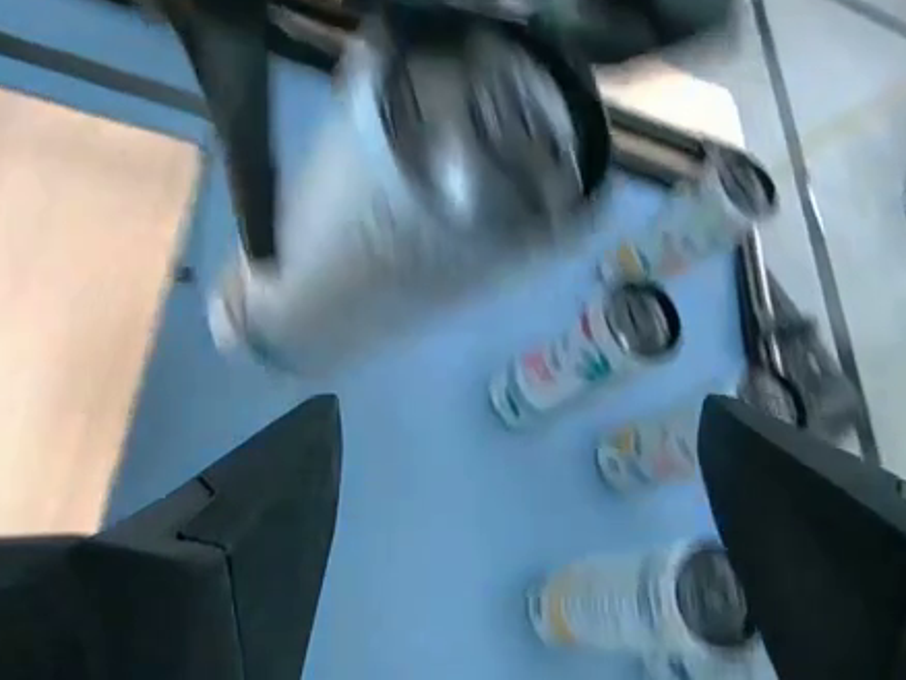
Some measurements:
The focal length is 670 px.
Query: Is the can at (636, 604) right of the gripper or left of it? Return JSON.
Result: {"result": "right"}
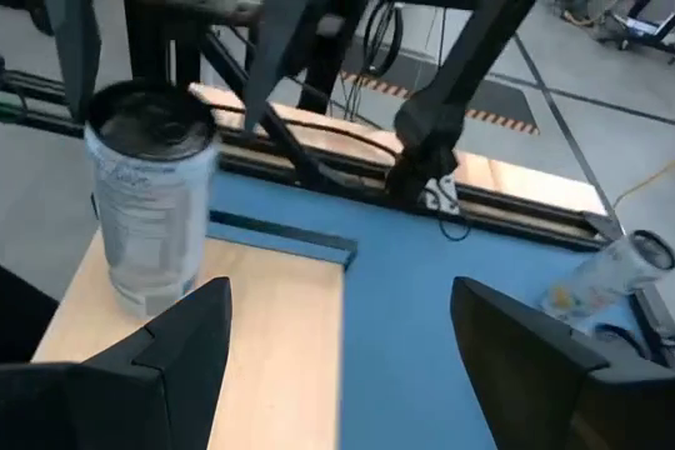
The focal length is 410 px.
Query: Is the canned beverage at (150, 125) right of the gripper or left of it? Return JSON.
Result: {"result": "left"}
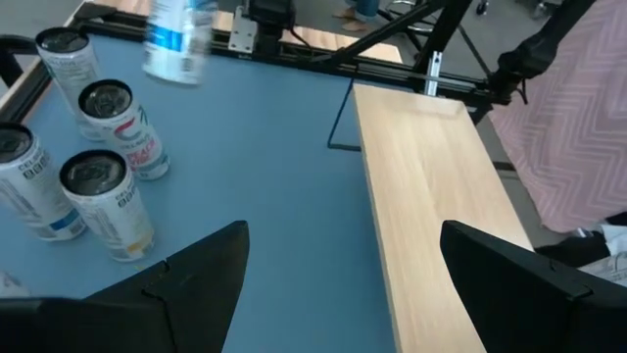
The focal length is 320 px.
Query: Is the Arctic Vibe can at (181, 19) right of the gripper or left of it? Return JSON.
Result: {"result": "left"}
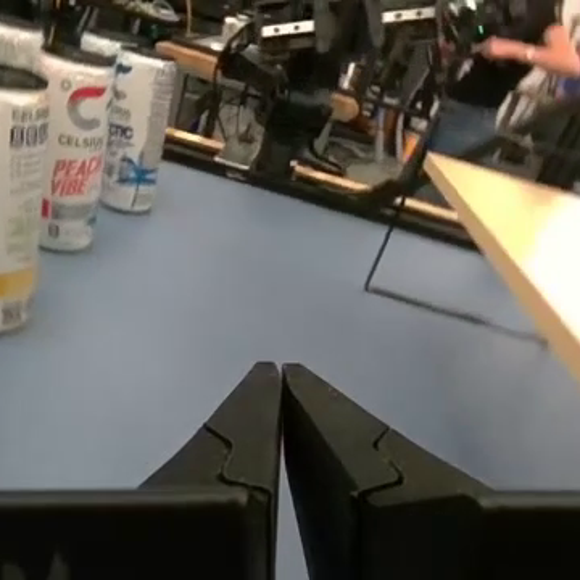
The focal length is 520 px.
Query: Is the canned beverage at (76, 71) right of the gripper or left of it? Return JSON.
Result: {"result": "left"}
